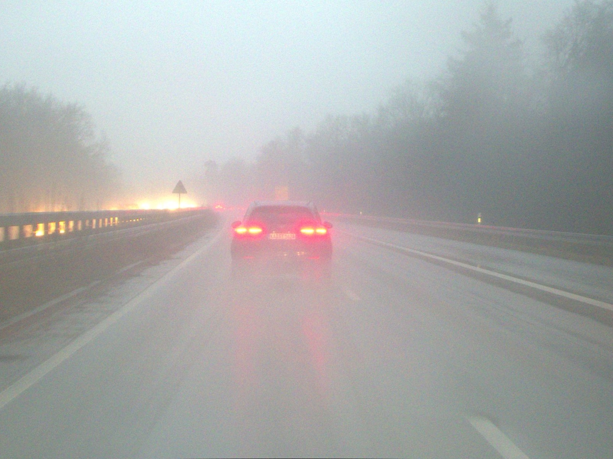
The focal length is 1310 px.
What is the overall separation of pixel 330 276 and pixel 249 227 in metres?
1.63

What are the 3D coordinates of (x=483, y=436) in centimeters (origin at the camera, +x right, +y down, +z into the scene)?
(117, 136, 870)

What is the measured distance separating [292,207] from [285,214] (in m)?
0.19

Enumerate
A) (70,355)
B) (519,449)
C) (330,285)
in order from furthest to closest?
1. (330,285)
2. (70,355)
3. (519,449)

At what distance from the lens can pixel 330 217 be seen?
22842 mm

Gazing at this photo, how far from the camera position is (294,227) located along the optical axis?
893 inches

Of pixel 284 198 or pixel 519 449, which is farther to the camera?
pixel 284 198

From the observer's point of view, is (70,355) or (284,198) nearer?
(70,355)

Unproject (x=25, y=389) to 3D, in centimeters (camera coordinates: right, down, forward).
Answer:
(-230, 131, 1071)

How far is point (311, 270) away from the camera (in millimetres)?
22776

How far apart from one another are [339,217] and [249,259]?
1.73 metres

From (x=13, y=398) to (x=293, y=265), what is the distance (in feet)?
41.8

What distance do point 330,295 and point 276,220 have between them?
1568mm

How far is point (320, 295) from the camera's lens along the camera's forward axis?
22.7 m

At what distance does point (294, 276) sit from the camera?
74.5 ft

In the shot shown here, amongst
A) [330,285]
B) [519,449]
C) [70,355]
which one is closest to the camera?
[519,449]

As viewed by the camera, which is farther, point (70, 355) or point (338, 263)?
point (338, 263)

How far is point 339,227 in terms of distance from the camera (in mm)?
22568

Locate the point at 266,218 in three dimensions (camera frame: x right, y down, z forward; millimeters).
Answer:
(-693, -192, 22742)

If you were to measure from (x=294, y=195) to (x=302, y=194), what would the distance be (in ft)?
0.48

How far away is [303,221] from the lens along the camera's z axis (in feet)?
74.5

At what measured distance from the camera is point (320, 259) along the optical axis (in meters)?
22.6

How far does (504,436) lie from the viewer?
8745 millimetres
